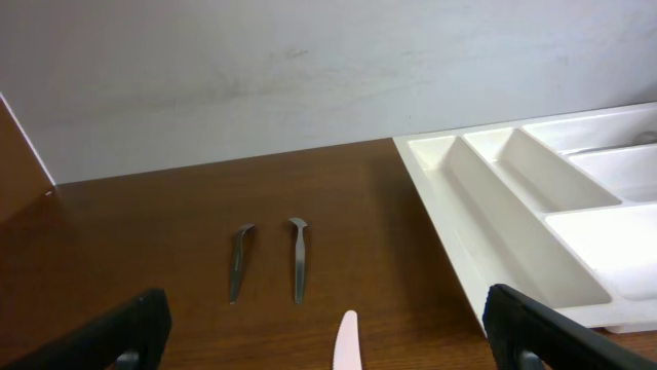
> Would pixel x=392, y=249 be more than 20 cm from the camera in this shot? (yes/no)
Yes
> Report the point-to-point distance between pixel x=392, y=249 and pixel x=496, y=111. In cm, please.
From pixel x=392, y=249 to pixel x=496, y=111 it is 39.5 cm.
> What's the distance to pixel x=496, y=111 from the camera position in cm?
Along the camera's viewing axis, pixel x=496, y=111 is 60.3 cm out.
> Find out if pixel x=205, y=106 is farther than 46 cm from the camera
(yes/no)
Yes
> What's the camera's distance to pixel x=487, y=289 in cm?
The camera sees pixel x=487, y=289 at a depth of 24.0 cm.
